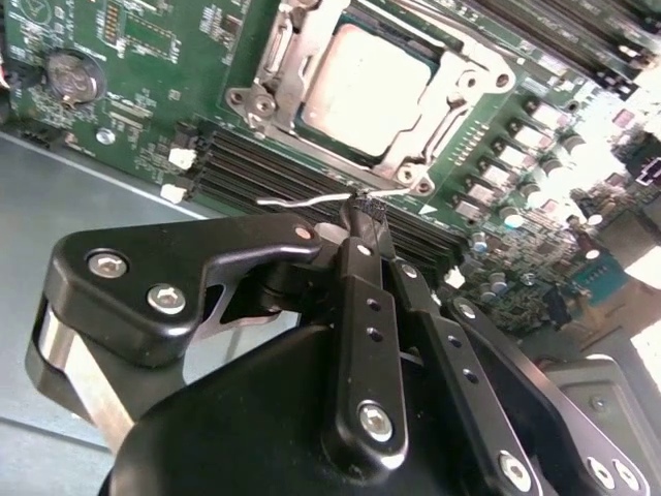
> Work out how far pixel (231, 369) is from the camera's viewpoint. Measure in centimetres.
Roughly 7 centimetres
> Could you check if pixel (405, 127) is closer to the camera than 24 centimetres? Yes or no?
Yes
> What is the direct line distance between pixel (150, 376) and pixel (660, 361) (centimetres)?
Roughly 21 centimetres
